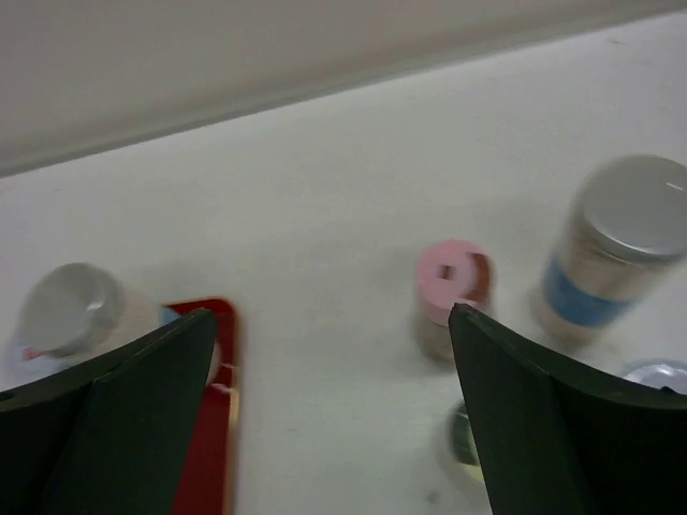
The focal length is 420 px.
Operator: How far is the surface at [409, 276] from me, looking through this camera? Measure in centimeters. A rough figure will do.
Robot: ~38 cm
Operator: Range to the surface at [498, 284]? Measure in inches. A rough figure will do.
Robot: ~14 in
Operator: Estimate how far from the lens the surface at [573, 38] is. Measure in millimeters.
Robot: ~469 mm
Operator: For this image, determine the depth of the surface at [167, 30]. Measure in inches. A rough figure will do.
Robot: ~17 in
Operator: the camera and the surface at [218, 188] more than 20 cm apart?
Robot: yes
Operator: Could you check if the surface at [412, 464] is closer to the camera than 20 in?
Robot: yes
